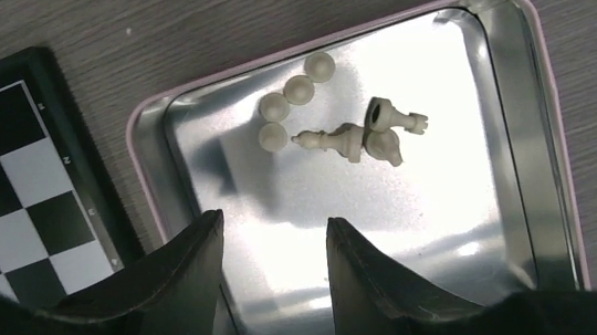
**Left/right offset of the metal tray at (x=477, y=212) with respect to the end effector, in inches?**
Estimate: 4.5 in to the right.

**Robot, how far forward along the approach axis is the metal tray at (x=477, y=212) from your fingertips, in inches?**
2.3 in along the approach axis.

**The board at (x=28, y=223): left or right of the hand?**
Pretty sure it's left.

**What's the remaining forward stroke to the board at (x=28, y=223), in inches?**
Around 2.1 in to go.

